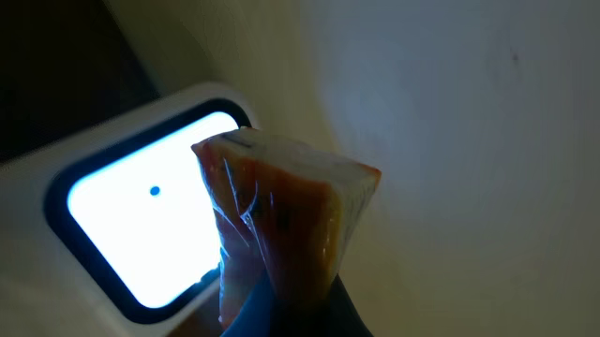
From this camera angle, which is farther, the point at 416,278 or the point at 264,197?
the point at 416,278

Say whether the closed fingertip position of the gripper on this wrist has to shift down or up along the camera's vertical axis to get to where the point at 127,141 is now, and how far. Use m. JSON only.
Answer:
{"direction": "up", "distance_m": 0.044}

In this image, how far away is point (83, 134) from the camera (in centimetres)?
10.6

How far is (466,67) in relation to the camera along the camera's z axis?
134 mm

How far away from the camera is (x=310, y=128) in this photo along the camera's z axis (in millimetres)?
185

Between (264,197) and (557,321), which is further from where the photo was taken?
(557,321)

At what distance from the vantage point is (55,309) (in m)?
0.10

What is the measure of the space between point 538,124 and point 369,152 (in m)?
0.08

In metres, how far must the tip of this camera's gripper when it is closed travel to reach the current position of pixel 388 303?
0.19

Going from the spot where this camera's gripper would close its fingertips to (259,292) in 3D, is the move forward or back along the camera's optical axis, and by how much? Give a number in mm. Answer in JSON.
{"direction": "back", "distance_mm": 22}

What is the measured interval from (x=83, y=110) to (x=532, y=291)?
0.29 meters

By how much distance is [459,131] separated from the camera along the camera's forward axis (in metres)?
0.15

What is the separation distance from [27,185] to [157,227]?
4.5 cm

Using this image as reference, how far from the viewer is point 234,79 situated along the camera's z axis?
18.6cm

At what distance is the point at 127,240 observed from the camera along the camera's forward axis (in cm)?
11.7

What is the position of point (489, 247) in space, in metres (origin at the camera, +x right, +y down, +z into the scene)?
(0.116, 0.048, 0.182)

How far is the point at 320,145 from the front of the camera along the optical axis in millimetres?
190

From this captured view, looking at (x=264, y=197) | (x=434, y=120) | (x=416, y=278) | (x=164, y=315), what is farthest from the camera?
(x=416, y=278)

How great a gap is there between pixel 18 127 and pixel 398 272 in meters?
0.24

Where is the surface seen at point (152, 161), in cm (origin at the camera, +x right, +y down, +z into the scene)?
(-5.8, -0.2, 12.2)

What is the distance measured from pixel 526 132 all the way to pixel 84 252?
0.622ft

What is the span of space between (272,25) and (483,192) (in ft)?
0.47

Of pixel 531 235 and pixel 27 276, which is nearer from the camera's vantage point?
pixel 27 276

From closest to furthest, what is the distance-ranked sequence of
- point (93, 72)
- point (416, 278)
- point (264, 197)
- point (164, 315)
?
1. point (264, 197)
2. point (164, 315)
3. point (93, 72)
4. point (416, 278)

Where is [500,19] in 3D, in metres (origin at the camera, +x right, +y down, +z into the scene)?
(0.081, -0.059, 0.121)

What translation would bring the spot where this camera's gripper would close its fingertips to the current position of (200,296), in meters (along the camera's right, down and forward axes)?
(-0.044, 0.023, 0.042)

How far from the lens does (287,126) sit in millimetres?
190
